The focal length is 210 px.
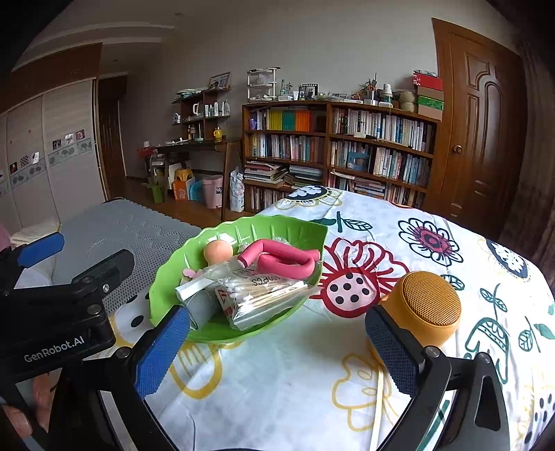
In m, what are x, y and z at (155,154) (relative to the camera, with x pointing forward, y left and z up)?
(2.471, 1.750, 1.282)

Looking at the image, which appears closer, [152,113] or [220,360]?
[220,360]

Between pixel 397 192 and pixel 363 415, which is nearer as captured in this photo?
pixel 363 415

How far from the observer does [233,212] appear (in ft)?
6.883

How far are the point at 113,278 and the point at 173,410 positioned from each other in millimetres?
130

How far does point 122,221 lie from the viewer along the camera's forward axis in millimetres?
1126

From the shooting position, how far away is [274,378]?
164 millimetres

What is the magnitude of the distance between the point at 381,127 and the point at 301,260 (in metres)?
1.475

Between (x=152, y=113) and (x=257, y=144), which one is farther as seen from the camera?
(x=152, y=113)

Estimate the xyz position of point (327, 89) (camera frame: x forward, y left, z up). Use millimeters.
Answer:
(1349, -384, 1242)

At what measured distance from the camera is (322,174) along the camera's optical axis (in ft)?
5.193

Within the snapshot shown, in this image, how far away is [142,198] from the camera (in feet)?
8.296

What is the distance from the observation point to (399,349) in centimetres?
7.1

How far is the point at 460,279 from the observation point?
0.247 metres

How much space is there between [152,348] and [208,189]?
2246 mm

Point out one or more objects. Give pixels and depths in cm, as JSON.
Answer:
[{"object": "rolled grey cloth", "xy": [205, 307], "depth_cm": 20.0}, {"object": "pink foam roller", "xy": [283, 257], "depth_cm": 23.0}, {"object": "orange cylindrical speaker", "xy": [421, 309], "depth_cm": 12.6}, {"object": "peach sponge", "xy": [218, 252], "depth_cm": 25.6}, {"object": "green leaf-shaped bowl", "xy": [167, 278], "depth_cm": 22.2}]

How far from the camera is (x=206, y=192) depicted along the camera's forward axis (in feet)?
7.010

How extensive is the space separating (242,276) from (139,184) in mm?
4017
